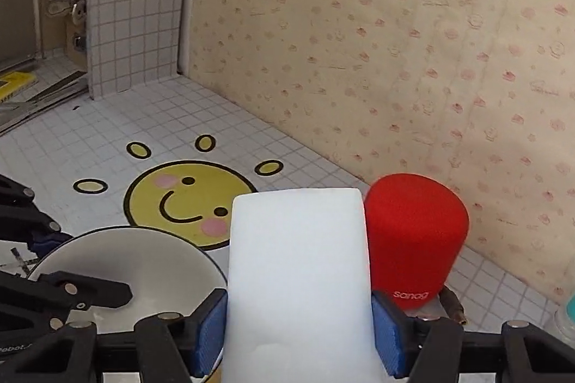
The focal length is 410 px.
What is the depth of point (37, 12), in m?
0.51
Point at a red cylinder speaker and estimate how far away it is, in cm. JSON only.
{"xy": [416, 221], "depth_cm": 25.5}
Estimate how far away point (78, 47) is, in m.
0.51
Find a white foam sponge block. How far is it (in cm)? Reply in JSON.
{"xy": [299, 339], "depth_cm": 12.6}
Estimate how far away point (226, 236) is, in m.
0.33
